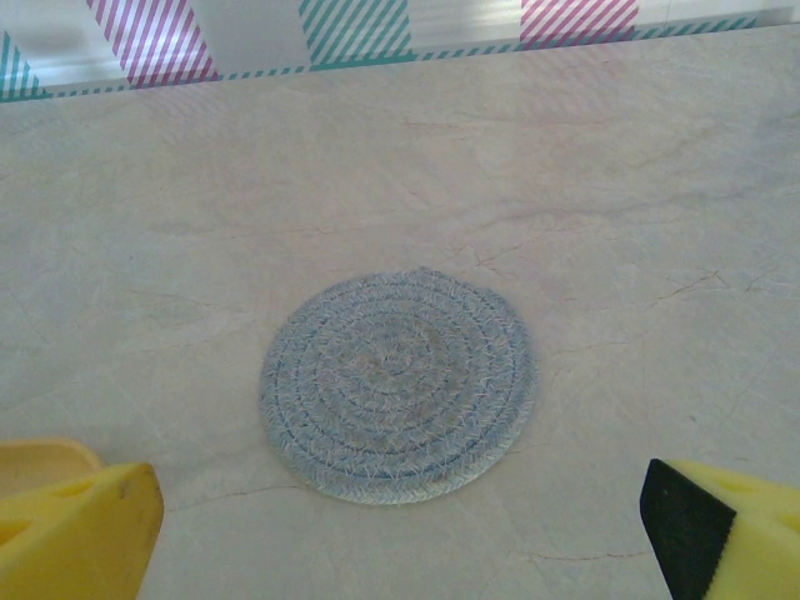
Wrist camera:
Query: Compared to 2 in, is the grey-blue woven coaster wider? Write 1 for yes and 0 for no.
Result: 1
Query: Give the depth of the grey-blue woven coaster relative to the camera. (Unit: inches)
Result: Around 7.5 in.
